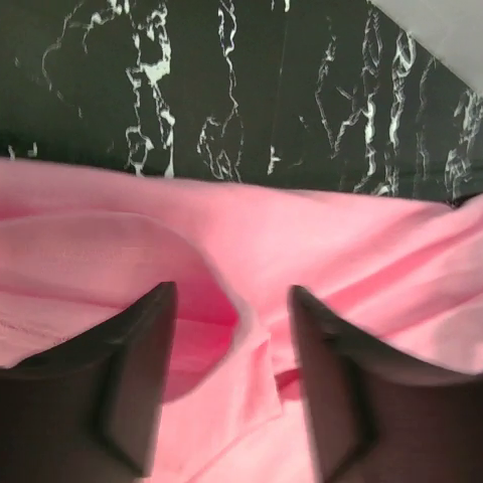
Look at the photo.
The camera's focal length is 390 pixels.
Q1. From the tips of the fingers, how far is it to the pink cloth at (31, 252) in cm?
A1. 7.3

